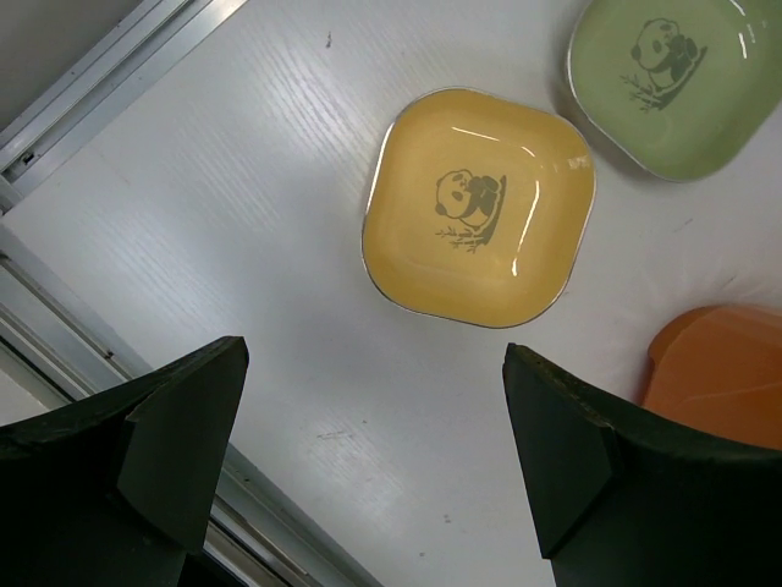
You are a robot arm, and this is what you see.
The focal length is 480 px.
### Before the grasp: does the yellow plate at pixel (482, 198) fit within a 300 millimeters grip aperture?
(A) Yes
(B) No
A

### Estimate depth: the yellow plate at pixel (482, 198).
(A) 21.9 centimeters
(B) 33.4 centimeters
B

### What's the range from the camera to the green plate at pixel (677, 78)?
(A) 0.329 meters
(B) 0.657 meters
A

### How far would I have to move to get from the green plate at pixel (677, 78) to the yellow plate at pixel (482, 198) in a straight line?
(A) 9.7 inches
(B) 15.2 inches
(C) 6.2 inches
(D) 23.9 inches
C

